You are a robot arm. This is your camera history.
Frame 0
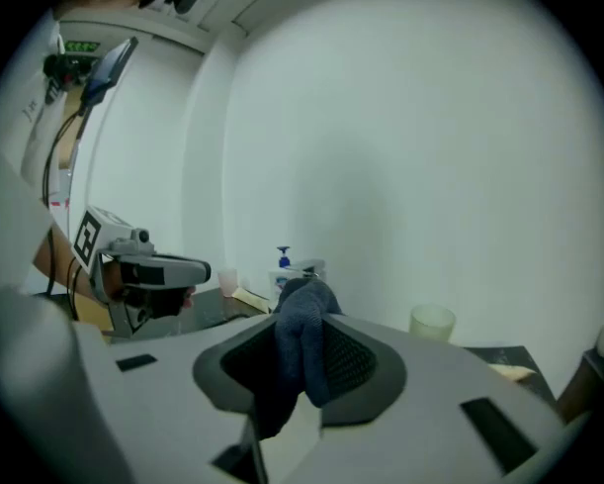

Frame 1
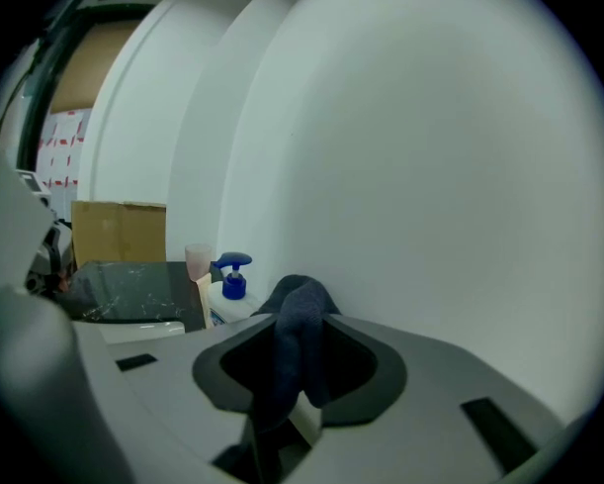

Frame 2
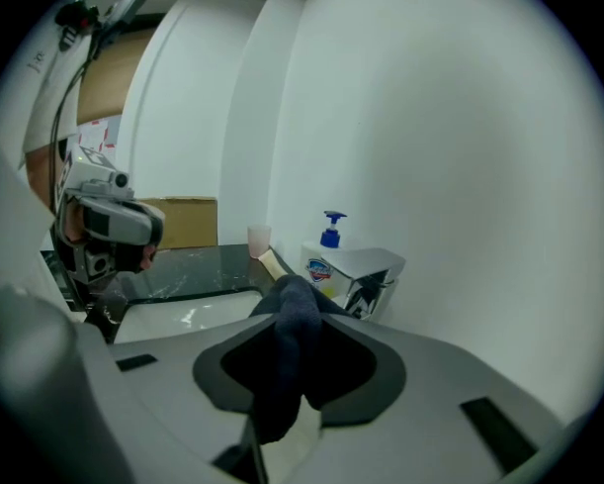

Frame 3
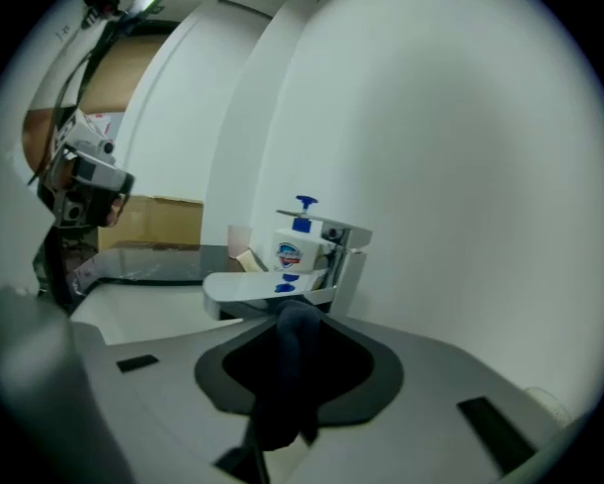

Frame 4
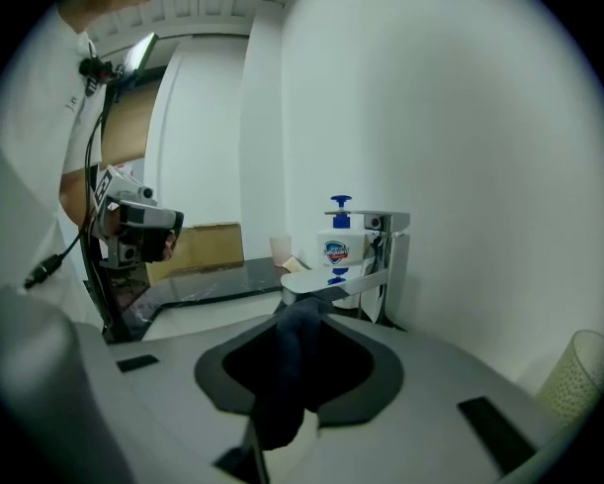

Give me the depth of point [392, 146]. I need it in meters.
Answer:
Roughly 0.195 m
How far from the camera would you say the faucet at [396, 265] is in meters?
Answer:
Roughly 0.153 m
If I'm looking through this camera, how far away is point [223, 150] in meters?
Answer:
Roughly 0.808 m
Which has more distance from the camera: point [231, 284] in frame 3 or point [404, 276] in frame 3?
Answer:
Point [404, 276] in frame 3
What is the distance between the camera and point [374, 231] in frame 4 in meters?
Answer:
Roughly 0.161 m
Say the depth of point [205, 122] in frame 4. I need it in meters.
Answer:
Roughly 0.723 m
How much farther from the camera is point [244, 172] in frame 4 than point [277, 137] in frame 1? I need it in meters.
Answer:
0.372 m
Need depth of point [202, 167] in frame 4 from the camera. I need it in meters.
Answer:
Roughly 0.783 m
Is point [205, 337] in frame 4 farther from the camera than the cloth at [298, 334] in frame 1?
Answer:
Nope
